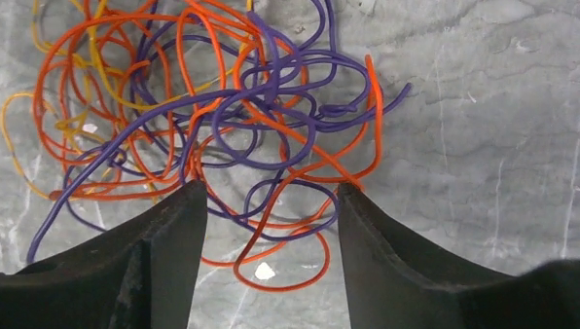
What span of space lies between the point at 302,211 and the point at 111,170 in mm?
96

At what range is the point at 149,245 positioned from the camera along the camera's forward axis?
8.8 cm

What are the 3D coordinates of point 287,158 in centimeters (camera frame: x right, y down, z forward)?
(-0.1, -0.3, 17.1)

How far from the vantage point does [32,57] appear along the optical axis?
193 millimetres

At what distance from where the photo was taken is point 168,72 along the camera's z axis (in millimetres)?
173

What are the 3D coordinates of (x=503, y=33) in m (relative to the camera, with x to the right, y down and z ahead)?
(0.069, -0.042, 0.133)

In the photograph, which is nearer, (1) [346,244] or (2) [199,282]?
(1) [346,244]

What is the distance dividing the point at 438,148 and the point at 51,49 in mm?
163

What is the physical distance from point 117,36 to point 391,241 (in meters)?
0.143

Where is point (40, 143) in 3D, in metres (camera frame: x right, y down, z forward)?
(-0.127, -0.011, 0.212)

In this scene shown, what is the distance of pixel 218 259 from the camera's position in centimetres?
20.3

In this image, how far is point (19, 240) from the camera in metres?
0.244

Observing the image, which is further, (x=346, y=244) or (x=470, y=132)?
(x=470, y=132)

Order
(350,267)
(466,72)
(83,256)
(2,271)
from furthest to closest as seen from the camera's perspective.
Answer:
(2,271) > (466,72) > (350,267) > (83,256)

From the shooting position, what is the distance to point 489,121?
0.144 m

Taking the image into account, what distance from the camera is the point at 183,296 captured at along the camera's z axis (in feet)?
0.373

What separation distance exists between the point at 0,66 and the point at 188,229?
6.13 inches

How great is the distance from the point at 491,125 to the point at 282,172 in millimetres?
80

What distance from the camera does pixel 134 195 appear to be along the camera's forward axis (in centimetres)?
20.4

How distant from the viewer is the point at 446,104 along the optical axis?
0.147 metres

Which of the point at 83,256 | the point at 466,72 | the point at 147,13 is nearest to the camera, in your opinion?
the point at 83,256

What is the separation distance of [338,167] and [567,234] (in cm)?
8.4

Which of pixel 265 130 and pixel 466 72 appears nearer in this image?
pixel 466 72
